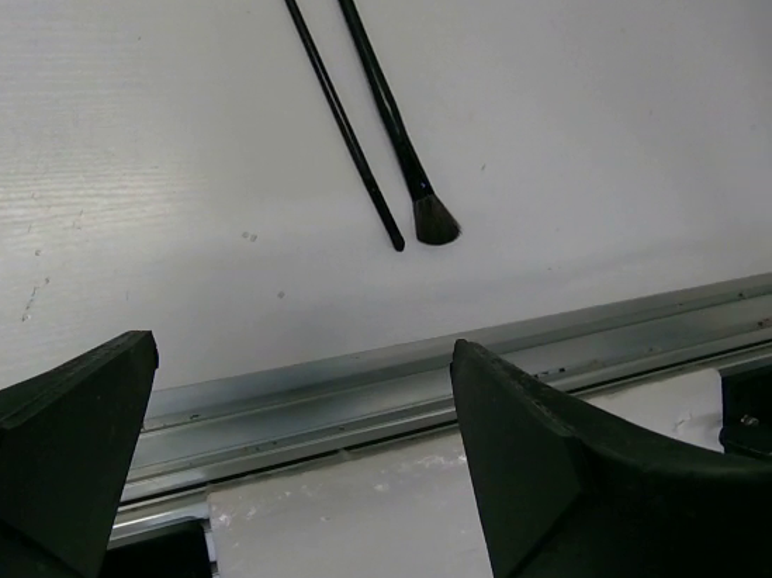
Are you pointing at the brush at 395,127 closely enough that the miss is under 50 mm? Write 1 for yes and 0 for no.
0
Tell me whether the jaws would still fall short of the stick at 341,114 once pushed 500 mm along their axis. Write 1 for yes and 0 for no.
0
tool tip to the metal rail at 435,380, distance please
255 mm
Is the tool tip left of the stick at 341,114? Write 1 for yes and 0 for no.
1
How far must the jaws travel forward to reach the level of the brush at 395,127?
213 mm
